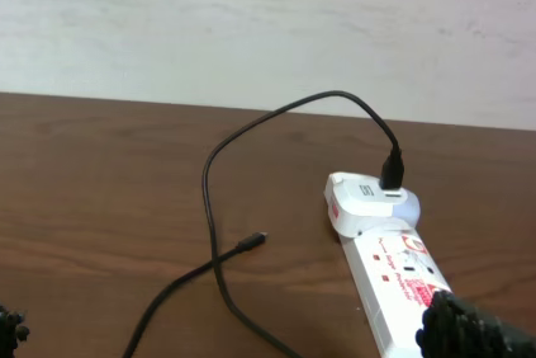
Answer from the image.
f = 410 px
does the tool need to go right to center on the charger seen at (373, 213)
Yep

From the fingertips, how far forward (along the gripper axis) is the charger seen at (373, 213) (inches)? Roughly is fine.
Estimated 10 inches.

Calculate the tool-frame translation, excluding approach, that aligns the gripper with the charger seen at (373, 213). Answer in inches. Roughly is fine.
Go 6 inches to the right and 4 inches down.

